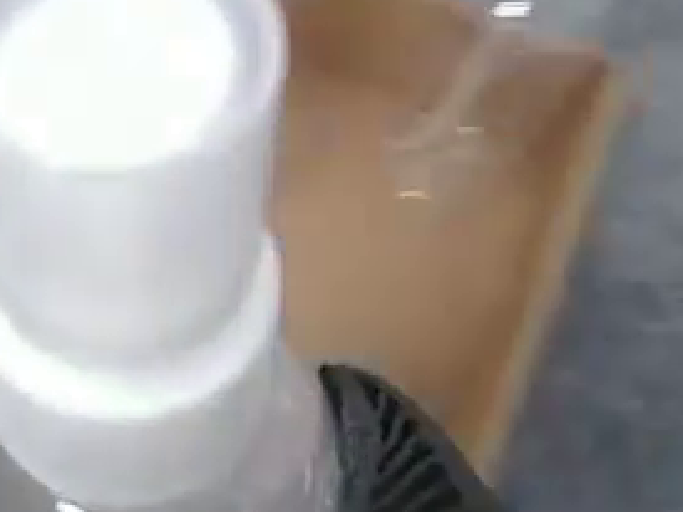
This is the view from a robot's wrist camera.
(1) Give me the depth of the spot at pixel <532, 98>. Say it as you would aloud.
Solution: Thirty-seven centimetres
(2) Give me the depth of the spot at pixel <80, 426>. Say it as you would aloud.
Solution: Nine centimetres
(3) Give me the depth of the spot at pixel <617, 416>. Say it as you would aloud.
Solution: Thirty-three centimetres
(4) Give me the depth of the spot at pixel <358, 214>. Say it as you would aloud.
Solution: Thirty-six centimetres
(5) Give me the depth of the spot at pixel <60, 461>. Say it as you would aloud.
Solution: Ten centimetres
